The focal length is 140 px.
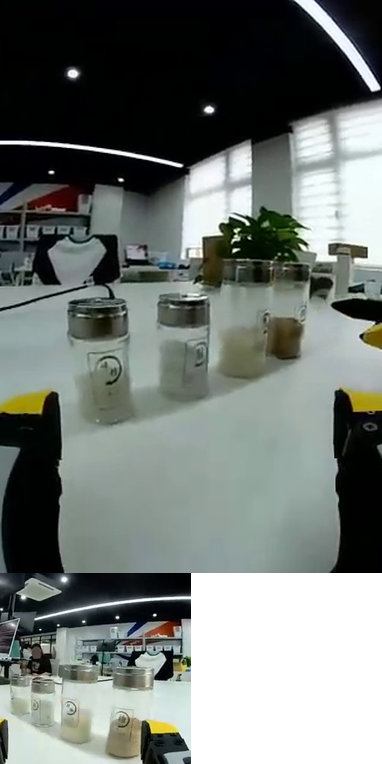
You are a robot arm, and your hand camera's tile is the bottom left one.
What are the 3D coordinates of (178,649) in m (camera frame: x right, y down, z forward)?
(2.797, -0.573, 4.249)

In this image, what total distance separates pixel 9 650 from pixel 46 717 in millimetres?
605

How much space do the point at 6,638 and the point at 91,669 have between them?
0.750 m

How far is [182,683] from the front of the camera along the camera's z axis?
0.894m

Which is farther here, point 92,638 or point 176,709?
point 92,638

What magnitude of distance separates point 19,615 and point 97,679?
2.143 metres

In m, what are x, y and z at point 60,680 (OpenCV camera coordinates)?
(-0.212, 0.073, 0.865)

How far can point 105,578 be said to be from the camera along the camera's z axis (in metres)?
2.974

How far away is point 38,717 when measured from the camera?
235 millimetres

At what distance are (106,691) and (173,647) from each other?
458.8cm

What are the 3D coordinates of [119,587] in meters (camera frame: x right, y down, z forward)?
(0.708, -2.131, 3.416)

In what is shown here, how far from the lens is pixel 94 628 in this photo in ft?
18.960

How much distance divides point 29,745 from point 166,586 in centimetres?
418.5

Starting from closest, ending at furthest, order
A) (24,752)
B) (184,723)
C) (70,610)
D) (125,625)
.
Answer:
(24,752), (184,723), (70,610), (125,625)

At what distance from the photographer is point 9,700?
0.358 meters

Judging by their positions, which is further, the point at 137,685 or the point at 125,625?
the point at 125,625

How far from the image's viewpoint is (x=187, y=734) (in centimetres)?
21.2

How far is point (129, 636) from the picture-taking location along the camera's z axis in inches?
206.66

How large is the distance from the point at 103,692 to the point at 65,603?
4502 mm

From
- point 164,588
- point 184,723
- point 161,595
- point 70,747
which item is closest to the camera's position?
point 70,747

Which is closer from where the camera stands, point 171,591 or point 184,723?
point 184,723

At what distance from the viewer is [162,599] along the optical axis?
320.1 cm

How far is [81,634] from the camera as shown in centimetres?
582.5
